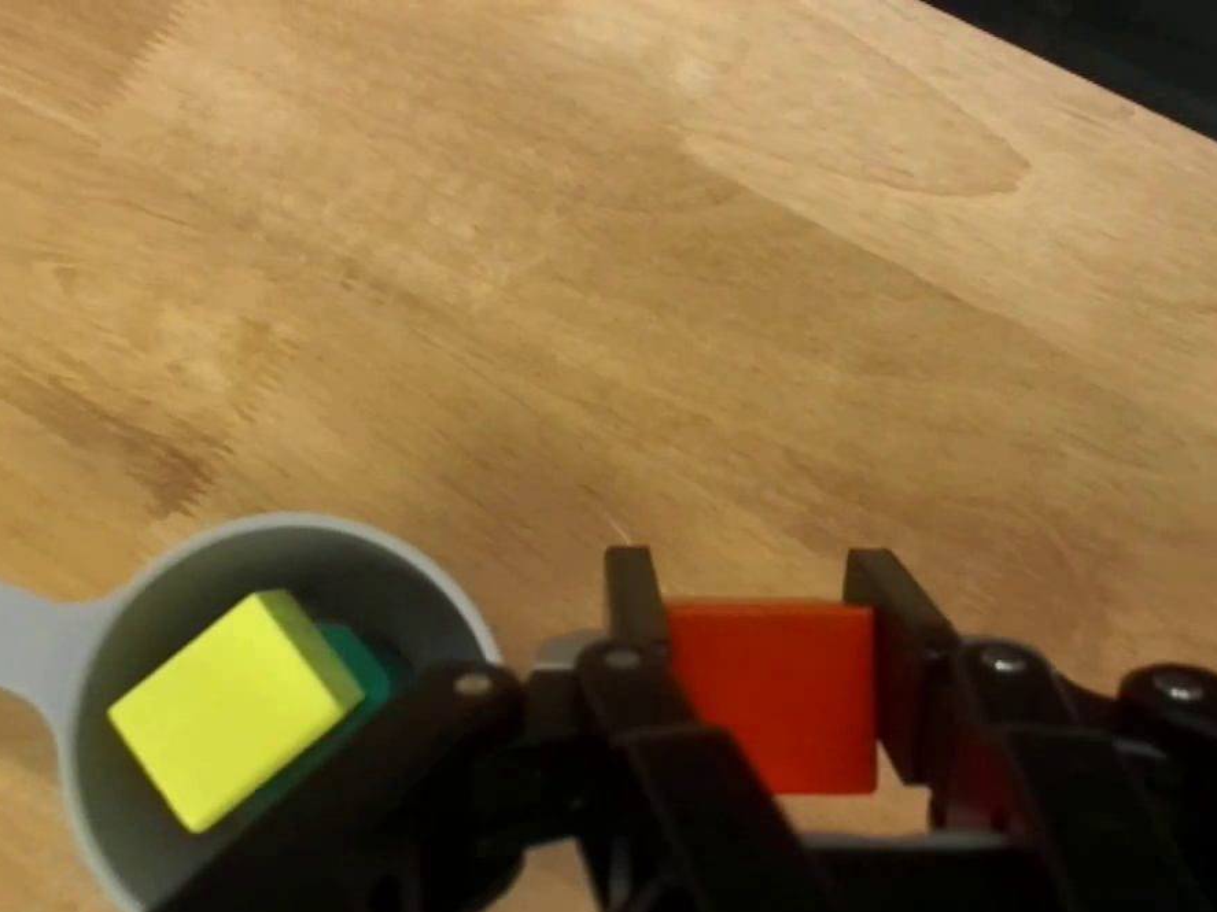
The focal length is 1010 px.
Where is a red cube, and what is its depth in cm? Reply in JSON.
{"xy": [782, 700], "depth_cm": 15.1}
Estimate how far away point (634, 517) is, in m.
0.25
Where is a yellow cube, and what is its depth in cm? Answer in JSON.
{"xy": [233, 715], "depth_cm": 18.7}
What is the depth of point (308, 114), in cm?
27.6
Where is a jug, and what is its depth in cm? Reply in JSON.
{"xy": [277, 527], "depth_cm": 19.7}
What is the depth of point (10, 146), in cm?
27.9
